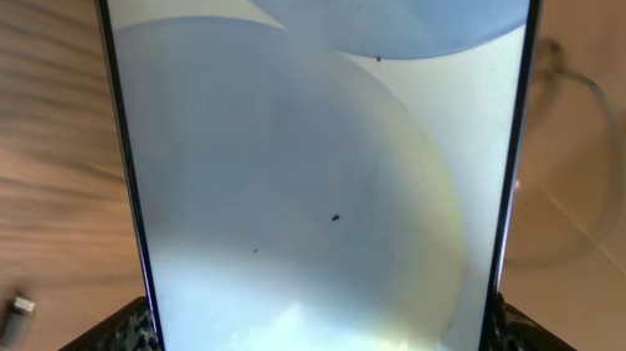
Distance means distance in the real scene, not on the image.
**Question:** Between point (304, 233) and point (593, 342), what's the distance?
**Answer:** About 87.1 cm.

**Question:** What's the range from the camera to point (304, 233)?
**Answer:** About 8.0 cm.

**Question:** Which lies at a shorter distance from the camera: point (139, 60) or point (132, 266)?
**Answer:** Point (139, 60).

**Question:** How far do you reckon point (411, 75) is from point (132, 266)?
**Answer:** About 20.1 cm.

